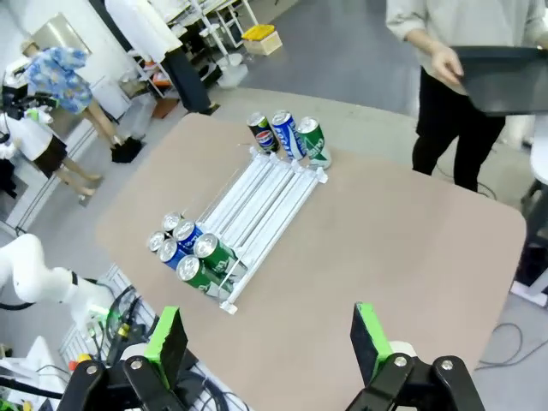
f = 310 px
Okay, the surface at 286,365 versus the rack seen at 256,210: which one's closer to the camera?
The surface at 286,365
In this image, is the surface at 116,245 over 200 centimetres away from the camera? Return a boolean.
False
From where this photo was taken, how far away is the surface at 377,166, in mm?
About 689 millimetres
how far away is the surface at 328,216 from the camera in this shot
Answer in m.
About 0.671 metres
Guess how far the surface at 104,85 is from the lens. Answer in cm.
About 327.3 centimetres
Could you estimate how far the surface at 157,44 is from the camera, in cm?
About 207.1 centimetres
